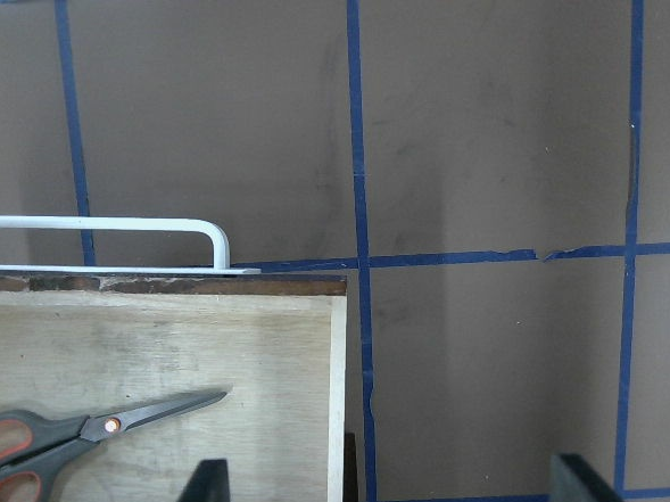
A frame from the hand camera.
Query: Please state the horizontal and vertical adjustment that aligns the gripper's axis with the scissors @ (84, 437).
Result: Left 18.8 cm; down 6.9 cm.
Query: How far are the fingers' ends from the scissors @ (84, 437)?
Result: About 27.4 cm.
